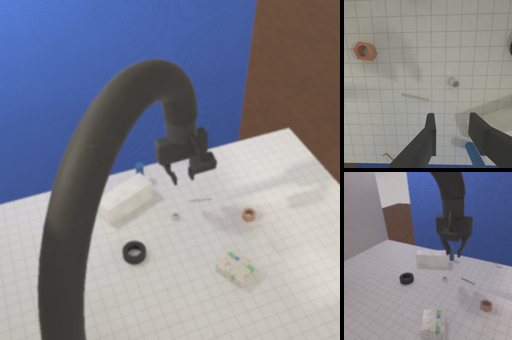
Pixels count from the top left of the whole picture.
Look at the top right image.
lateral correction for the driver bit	left
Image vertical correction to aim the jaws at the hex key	down
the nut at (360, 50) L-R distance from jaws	left: 6.1 in
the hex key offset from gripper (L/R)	left: 4.8 in
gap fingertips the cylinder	6.0 in
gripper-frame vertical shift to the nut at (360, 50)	up: 3.4 in
